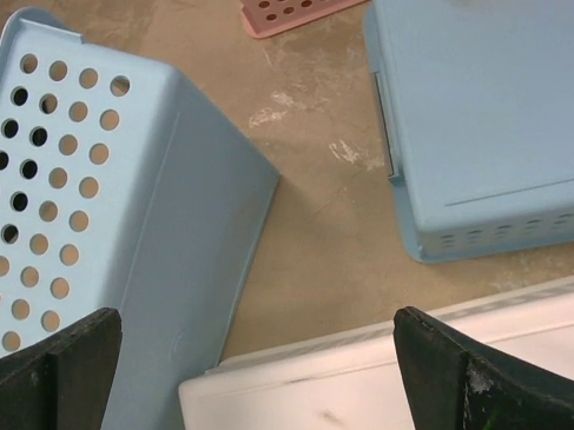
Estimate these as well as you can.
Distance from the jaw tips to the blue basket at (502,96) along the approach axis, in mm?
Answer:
roughly 138 millimeters
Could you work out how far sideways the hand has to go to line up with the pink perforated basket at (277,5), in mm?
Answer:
right: 15 millimeters
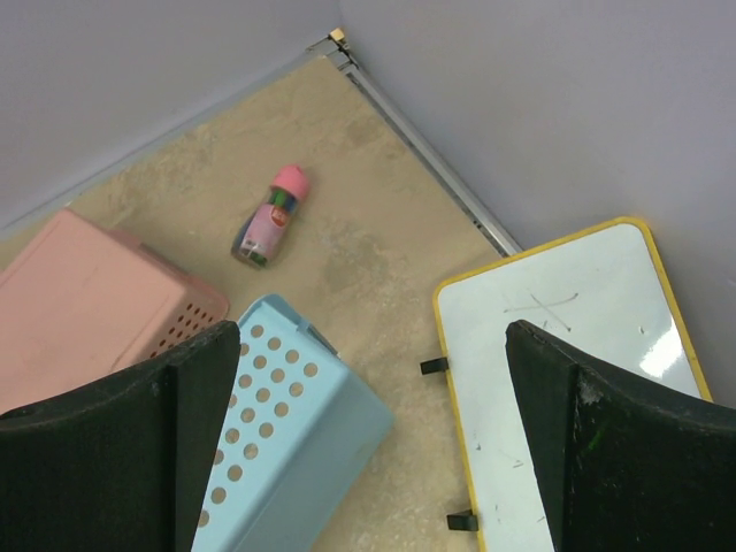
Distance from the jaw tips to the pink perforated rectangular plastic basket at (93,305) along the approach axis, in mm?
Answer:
roughly 183 millimeters
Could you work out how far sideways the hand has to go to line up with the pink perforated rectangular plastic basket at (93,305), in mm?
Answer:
left: 282 millimeters
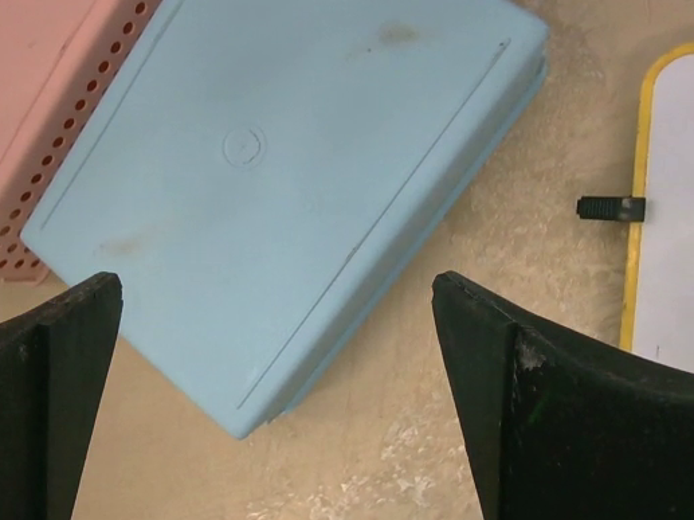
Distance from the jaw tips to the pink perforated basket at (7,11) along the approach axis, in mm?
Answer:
roughly 242 millimeters
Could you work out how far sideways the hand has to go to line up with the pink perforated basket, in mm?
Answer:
left: 177 millimeters
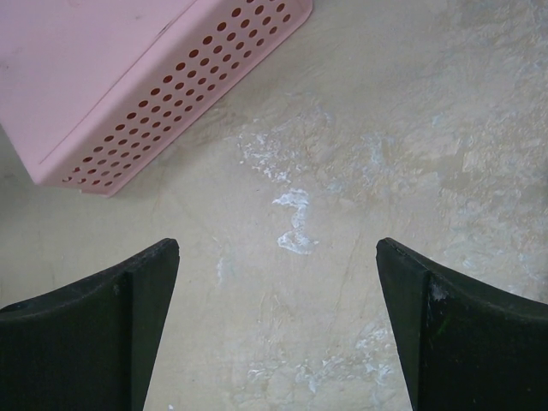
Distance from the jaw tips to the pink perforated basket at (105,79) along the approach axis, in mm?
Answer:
roughly 161 millimeters
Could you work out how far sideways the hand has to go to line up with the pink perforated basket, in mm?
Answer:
left: 135 millimeters
